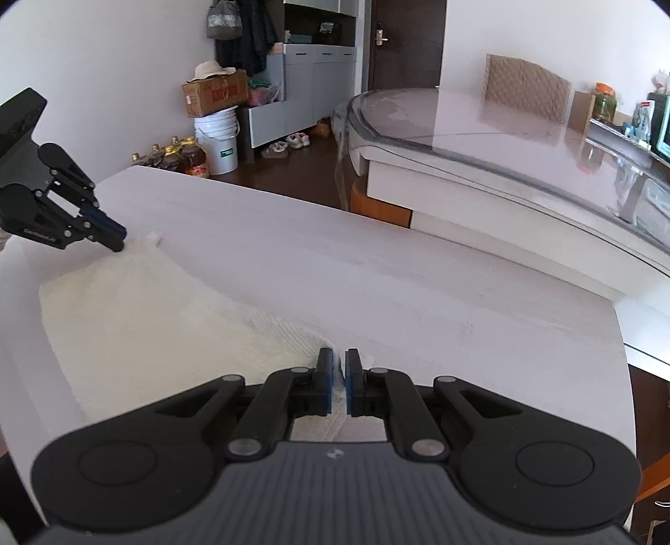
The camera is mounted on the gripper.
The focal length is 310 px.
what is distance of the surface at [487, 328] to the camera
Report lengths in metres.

around 0.212 metres

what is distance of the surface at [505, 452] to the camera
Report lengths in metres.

around 0.048 metres

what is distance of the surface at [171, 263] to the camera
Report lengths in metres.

around 0.261 metres

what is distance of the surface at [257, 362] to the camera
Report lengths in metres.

around 0.182 metres

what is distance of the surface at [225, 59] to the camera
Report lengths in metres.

around 1.712 metres

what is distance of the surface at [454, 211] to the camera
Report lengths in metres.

around 0.265 metres

